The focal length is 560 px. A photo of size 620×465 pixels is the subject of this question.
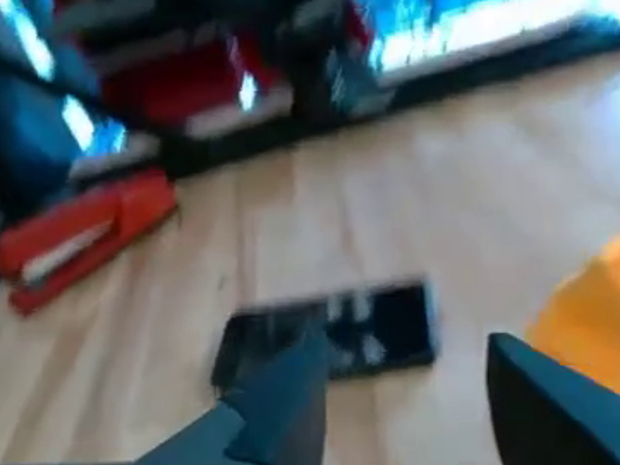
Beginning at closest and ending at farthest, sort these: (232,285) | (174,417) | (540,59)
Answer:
(174,417) → (232,285) → (540,59)

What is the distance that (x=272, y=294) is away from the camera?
1.531 ft

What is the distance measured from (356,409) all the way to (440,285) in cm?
12.4

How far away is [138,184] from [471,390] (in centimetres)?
41.9

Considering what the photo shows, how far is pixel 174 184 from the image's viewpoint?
725 millimetres

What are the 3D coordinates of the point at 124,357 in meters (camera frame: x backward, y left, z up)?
(-0.455, 0.148, -0.101)

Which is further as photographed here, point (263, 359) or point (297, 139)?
point (297, 139)

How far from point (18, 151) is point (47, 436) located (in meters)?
0.38

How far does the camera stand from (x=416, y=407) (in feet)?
1.04

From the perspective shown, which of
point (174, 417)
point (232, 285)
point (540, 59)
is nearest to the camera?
point (174, 417)

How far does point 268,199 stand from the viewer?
2.012 feet

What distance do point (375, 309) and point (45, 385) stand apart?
0.898 ft

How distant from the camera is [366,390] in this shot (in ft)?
1.12

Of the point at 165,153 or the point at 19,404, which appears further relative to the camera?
the point at 165,153

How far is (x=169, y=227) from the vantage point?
627mm

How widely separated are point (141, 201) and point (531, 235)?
0.39 meters

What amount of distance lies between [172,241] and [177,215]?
53 millimetres

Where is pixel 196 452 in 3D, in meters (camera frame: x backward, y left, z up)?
(-0.061, 0.012, -0.024)

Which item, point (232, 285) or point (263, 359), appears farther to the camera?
point (232, 285)

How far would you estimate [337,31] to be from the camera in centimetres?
57.9

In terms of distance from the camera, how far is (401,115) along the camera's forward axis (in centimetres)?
70.4

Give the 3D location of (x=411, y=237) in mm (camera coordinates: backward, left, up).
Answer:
(-475, -89, -5)

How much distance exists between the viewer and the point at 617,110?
0.56 meters
